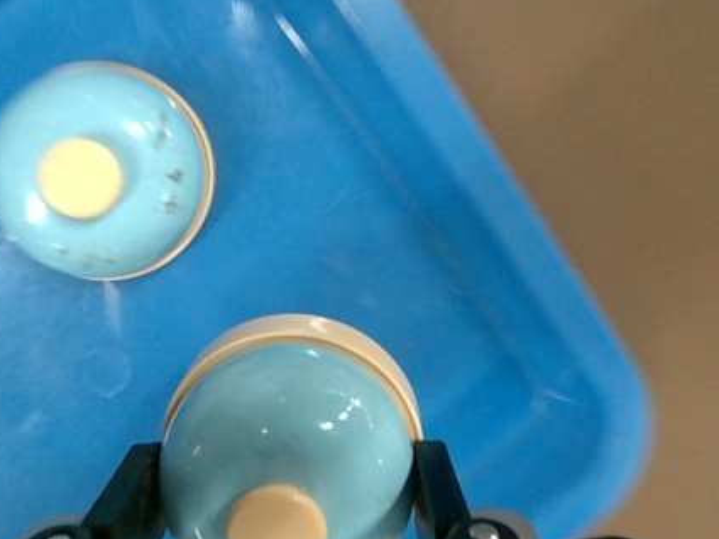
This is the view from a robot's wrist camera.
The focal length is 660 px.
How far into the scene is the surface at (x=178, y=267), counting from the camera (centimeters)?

21.0 centimeters

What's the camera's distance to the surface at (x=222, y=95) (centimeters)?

20.3 centimeters

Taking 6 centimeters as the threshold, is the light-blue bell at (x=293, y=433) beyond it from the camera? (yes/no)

Yes

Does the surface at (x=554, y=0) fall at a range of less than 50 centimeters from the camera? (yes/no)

Yes

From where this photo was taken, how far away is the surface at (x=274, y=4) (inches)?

7.9 inches

